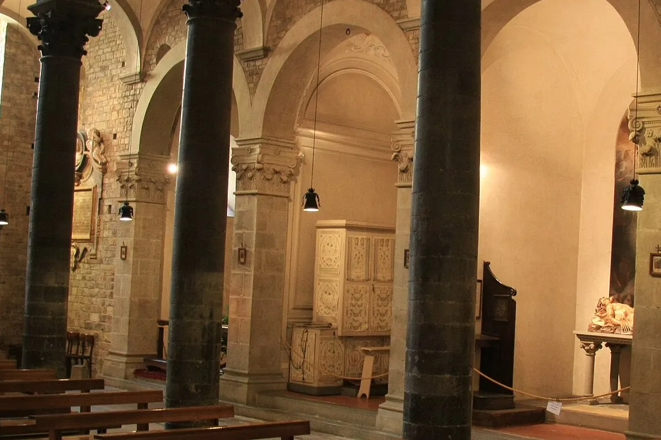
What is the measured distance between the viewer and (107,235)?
63.8 ft

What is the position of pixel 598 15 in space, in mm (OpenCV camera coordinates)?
(3868, -2962, 13770)

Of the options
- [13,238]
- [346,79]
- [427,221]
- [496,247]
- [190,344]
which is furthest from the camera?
[13,238]

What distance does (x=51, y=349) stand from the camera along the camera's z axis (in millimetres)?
12862

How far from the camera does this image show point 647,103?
1008 cm

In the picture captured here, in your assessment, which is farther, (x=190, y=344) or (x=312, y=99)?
(x=312, y=99)

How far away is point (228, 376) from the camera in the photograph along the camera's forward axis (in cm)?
1479

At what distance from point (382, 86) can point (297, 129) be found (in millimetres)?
1632

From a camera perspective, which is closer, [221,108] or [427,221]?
[427,221]

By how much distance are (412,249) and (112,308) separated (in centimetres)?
1273

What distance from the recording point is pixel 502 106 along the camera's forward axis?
14143mm

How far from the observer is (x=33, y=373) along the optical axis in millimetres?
10740

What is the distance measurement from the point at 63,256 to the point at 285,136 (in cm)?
406

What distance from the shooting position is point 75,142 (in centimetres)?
1313

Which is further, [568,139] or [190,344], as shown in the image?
[568,139]

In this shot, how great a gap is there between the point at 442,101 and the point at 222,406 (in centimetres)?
326

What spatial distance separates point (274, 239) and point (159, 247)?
377 cm

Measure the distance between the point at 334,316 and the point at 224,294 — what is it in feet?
12.7

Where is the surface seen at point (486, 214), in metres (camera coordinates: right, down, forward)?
(2.27, -0.08, 14.02)

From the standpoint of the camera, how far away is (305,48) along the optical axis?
1477 cm

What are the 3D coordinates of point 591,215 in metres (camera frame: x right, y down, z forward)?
(3.99, -0.08, 14.58)

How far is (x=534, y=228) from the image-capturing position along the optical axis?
1434 cm

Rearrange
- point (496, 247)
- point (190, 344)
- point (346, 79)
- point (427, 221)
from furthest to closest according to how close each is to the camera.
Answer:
point (346, 79) > point (496, 247) > point (190, 344) > point (427, 221)
